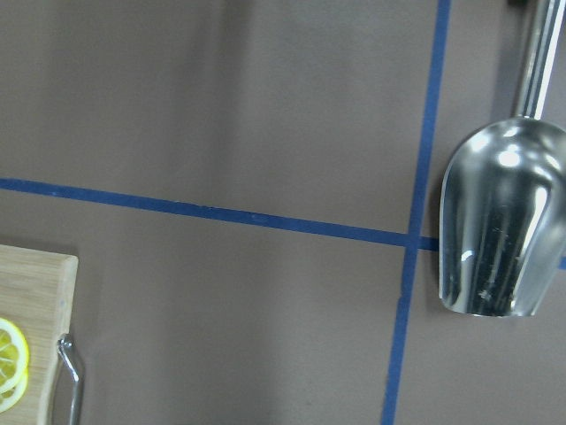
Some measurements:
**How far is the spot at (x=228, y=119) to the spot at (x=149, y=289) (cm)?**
About 14.7 centimeters

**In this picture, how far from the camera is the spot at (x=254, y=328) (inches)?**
About 12.6 inches

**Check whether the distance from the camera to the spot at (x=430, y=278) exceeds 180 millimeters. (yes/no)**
Yes

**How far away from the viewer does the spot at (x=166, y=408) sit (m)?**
About 0.323 meters

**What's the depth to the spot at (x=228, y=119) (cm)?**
About 32.2 centimeters

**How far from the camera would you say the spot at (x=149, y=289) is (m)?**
About 0.323 meters

